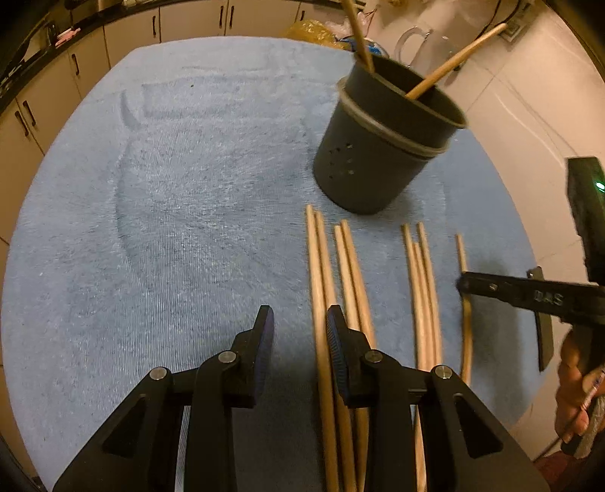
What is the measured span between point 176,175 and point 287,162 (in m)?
0.086

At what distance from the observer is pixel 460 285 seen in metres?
0.167

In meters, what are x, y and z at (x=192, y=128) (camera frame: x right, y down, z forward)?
(-0.096, -0.110, 0.169)

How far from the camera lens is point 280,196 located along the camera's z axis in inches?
6.30

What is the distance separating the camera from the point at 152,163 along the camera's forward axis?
0.147 metres

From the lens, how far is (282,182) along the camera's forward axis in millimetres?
165

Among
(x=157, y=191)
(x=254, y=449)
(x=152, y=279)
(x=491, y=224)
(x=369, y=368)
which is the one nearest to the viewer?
(x=369, y=368)

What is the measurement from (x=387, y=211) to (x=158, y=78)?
1.057 feet

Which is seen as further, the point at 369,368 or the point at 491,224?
the point at 491,224

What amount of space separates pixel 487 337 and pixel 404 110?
0.210 meters

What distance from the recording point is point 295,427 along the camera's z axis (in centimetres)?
10.3

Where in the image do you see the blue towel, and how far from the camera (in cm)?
(170, 208), 13.7 cm

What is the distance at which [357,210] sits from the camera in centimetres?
16.7

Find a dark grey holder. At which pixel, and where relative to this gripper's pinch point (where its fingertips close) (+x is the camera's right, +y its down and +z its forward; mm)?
[378,151], offset (44, -91, -14)

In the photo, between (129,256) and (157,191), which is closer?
(129,256)

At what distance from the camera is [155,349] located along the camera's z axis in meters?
0.103

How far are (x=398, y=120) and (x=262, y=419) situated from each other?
6.77 inches

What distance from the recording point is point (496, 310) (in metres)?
0.173

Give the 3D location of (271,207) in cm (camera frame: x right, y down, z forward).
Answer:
(-2.0, -3.0, 15.5)
